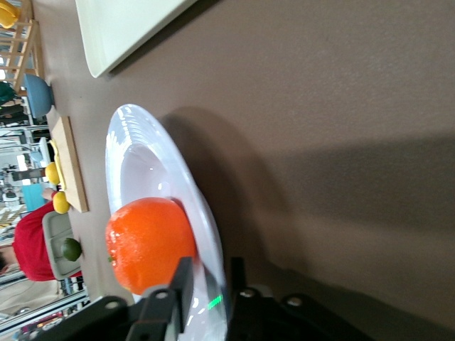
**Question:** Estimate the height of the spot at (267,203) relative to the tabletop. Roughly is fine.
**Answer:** 0 millimeters

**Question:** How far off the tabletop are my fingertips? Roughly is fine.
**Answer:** 23 millimeters

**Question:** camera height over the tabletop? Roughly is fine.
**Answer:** 99 millimeters

